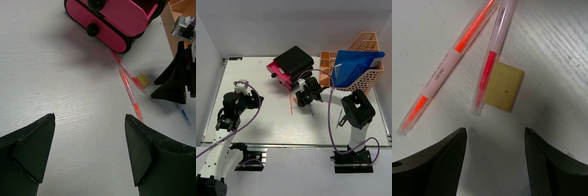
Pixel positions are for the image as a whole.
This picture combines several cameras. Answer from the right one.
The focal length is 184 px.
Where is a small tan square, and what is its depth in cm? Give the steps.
Pixel: (503, 86)
Edges: (496, 107), (510, 66)
Size in pixels = √((510 - 496)² + (107 - 66)²) = 43 px
Physical size ≈ 3.3 cm
Distance from the camera = focal length · physical size / size in pixels = 184 · 3.3 / 43 = 14.1 cm
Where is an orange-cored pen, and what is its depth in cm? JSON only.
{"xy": [449, 70], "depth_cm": 15.1}
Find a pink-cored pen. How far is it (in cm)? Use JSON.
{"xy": [493, 58], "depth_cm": 13.8}
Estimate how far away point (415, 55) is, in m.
0.16
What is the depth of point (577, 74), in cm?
13.2
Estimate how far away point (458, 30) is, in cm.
14.4
